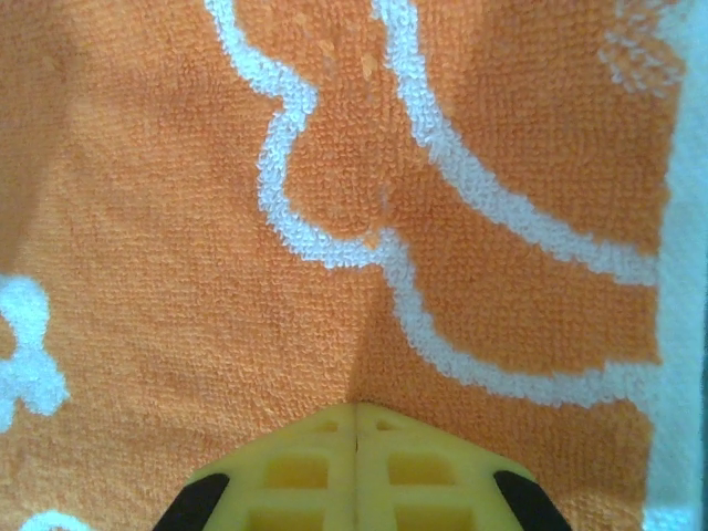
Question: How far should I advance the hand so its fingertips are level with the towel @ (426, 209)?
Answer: The towel @ (426, 209) is 0.5 in ahead.

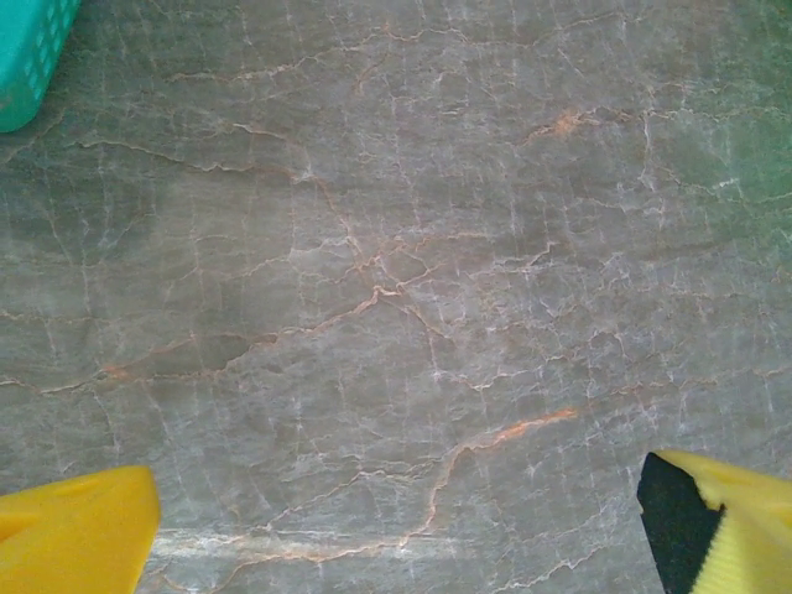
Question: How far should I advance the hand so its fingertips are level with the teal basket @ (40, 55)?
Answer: The teal basket @ (40, 55) is 4.8 in ahead.

